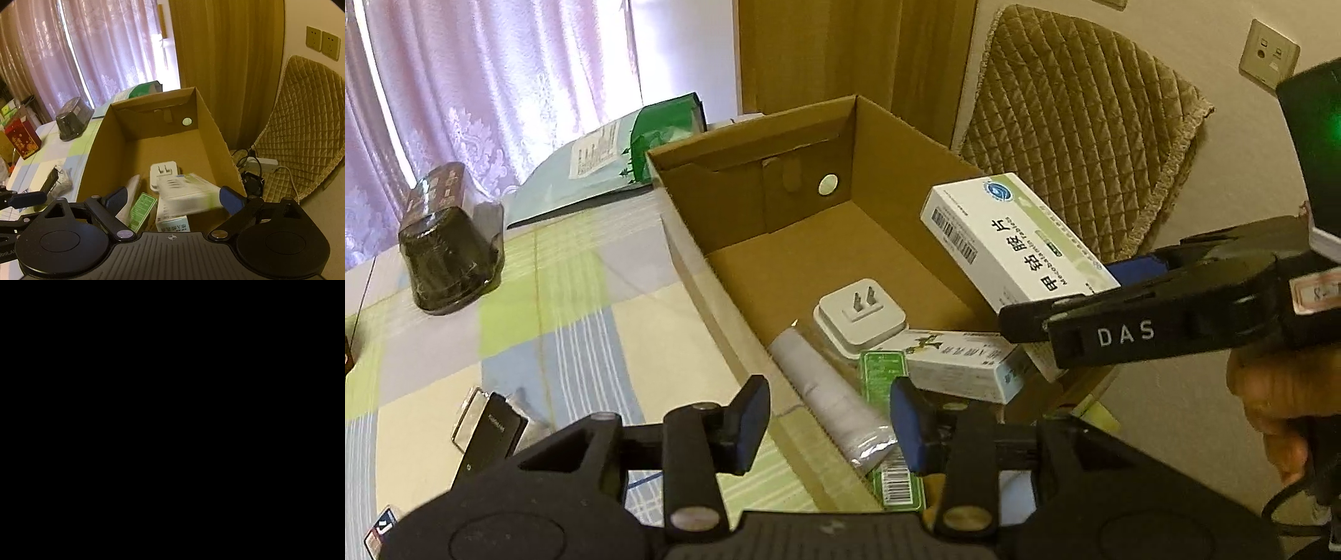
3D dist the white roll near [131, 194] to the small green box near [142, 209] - 0.047 m
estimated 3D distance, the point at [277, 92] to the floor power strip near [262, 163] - 0.380 m
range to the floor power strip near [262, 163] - 0.633 m
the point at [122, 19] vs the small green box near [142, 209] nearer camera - the small green box near [142, 209]
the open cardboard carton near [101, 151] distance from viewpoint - 0.287 m
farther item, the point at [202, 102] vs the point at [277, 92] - the point at [277, 92]
